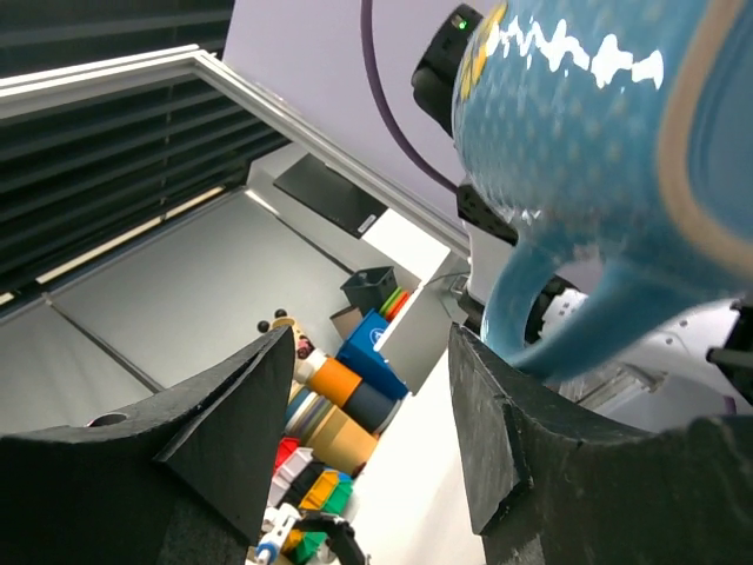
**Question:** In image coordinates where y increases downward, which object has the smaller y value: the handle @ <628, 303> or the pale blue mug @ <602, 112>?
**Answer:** the pale blue mug

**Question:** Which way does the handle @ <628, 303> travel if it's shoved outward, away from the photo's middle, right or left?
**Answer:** right

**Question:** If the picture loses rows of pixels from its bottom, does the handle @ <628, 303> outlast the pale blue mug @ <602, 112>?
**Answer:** no

